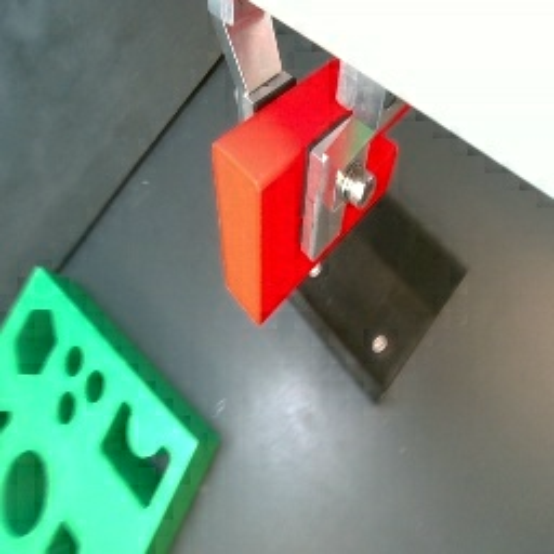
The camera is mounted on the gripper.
Along the camera's viewing axis, the point at [174, 299] is 35.7 centimeters out.
The actual distance between the point at [16, 405] and the point at [462, 185] is close to 44.4 centimeters.
Weighing the point at [427, 490] against the point at [321, 159] for camera distance, the nearer is the point at [321, 159].
The point at [462, 185] appears at a camera distance of 30.8 centimeters.
Between the point at [321, 159] and the point at [503, 355], the distance is 24.7 centimeters.
Going straight from the point at [174, 299] to the point at [427, 490] covers 26.6 centimeters.
The range from the camera to the point at [503, 355] is 27.1 centimeters.
From where the picture was taken, the point at [16, 405] is about 31.8 centimeters away.
